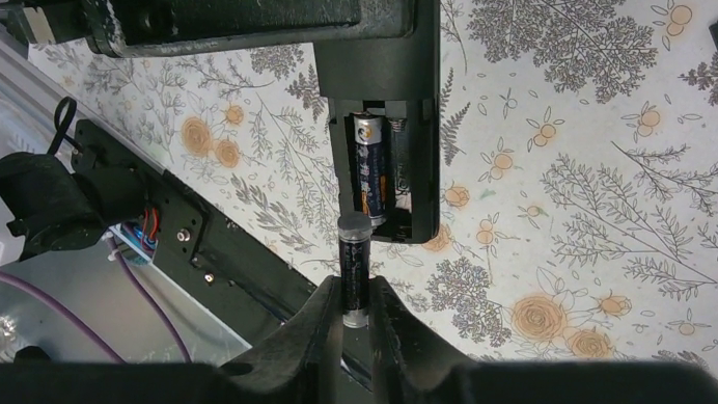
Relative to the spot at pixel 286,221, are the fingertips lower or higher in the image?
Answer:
lower
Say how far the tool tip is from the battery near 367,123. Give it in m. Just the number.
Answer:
0.053
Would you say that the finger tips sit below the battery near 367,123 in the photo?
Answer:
yes
